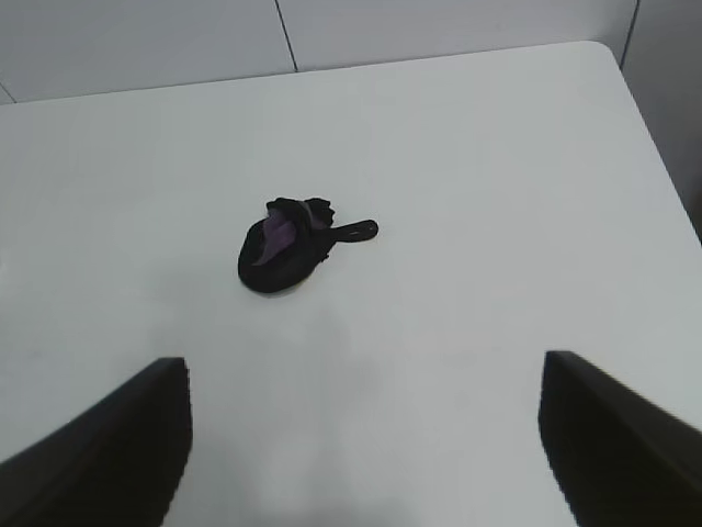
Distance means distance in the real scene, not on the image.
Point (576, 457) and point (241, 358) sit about thirty-three centimetres from each other.
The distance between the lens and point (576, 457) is eleven centimetres.
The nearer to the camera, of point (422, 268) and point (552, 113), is point (422, 268).
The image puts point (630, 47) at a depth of fifty-nine centimetres.
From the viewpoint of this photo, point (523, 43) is fifty-eight centimetres away.
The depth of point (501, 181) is forty-eight centimetres.
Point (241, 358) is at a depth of forty-one centimetres.
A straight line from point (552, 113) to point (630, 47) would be fourteen centimetres long.
